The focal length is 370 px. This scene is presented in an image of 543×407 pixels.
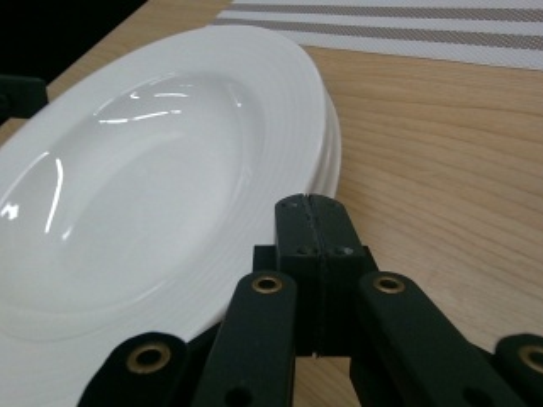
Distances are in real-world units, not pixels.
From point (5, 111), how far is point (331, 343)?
257 millimetres

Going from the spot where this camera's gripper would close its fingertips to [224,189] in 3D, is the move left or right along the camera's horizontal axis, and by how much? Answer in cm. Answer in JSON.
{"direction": "left", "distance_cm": 3.4}

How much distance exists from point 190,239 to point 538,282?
146 millimetres

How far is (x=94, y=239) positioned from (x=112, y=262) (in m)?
0.025

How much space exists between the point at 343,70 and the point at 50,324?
21.2 centimetres

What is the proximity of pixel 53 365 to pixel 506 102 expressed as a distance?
0.212m

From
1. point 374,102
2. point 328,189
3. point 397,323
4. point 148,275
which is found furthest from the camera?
point 374,102

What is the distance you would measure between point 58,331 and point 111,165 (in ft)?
0.350

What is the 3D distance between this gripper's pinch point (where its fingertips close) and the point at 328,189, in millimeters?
17

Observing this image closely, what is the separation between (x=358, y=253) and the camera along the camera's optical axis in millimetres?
76

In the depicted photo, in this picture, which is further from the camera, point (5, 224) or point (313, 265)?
point (5, 224)

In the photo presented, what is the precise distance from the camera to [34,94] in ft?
0.776

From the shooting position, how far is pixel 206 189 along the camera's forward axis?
19.8 centimetres

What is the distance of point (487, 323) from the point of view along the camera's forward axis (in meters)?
0.124

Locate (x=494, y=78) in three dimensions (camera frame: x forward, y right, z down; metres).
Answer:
(0.182, 0.112, -0.063)

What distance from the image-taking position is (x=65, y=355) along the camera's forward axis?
0.120m

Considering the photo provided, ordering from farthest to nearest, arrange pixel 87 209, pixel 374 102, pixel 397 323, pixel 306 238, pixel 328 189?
pixel 87 209 > pixel 374 102 > pixel 328 189 > pixel 306 238 > pixel 397 323

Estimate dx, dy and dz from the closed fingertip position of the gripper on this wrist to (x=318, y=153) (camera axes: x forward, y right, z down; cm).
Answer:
(0.6, 0.5, -2.2)

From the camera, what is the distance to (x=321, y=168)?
0.117 meters

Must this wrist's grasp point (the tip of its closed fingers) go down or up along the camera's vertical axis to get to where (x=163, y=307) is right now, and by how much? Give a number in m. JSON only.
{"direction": "down", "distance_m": 0.025}

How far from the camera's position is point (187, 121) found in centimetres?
22.1

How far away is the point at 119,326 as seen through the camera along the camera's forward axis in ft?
0.384

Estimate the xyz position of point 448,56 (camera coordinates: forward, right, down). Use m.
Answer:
(0.203, 0.099, -0.082)

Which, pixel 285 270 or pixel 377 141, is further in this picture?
pixel 377 141

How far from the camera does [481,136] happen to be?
0.544 feet

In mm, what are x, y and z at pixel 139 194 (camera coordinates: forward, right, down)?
(216, -77, -5)

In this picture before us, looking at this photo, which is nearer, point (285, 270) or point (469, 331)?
point (285, 270)
